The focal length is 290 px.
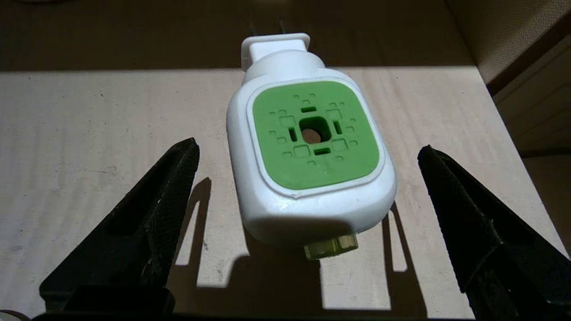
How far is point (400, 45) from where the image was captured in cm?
23.4

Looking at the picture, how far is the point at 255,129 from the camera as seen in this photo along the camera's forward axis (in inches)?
3.54

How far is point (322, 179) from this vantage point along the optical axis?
84 mm

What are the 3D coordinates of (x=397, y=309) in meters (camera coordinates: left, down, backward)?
(-0.057, 0.074, -0.144)

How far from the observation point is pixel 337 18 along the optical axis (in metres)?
0.248

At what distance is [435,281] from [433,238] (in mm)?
23

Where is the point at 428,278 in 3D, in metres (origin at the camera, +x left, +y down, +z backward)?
(-0.077, 0.061, -0.151)

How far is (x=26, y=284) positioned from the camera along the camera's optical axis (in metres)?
0.136

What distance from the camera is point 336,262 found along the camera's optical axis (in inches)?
5.99

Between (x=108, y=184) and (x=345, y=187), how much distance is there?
0.135 meters

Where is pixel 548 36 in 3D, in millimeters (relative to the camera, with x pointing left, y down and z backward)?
(-159, -76, -170)

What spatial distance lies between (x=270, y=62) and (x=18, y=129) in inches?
6.31

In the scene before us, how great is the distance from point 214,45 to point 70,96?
0.097 m

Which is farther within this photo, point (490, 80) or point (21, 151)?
point (490, 80)

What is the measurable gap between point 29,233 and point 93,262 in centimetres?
11.9

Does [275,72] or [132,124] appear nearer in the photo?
[275,72]

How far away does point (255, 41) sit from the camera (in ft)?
0.375

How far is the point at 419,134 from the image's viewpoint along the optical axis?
19.2 cm

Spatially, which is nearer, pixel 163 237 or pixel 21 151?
pixel 163 237

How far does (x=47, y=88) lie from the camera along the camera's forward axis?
0.583 feet

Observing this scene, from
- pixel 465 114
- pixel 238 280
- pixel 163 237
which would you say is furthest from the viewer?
pixel 465 114

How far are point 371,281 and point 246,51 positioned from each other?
0.127 m

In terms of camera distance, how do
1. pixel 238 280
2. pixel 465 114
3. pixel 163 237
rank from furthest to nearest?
pixel 465 114 → pixel 238 280 → pixel 163 237
